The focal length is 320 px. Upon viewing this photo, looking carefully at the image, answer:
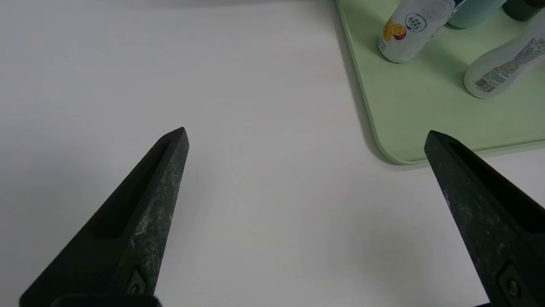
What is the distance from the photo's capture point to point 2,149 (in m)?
0.29

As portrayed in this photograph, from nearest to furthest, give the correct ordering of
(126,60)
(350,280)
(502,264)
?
(502,264)
(350,280)
(126,60)

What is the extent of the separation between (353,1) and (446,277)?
328 mm

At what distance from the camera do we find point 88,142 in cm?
30.5

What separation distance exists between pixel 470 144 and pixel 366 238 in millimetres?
165

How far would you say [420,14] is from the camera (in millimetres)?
297

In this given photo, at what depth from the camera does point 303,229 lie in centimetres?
30.0

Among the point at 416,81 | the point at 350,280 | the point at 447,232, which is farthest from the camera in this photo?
the point at 416,81

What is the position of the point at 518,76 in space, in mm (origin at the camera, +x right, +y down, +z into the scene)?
(258, -81, 321)

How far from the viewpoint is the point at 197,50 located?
1.138 feet

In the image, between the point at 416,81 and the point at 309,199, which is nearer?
the point at 309,199

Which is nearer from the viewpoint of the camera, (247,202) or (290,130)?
(247,202)

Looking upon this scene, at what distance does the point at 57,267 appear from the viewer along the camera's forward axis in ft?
0.22

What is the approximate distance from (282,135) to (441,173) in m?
0.22

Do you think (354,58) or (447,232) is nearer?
(447,232)

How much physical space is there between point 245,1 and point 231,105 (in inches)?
5.41

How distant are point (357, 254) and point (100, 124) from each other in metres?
0.28

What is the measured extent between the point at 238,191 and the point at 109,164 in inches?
4.83

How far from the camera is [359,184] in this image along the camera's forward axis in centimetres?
31.9

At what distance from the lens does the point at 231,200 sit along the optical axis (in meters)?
0.30

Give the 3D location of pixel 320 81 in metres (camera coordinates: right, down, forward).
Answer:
(0.053, -0.079, 0.352)

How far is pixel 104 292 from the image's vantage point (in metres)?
0.06

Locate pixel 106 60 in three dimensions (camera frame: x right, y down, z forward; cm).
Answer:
(-17.1, -9.6, 33.2)
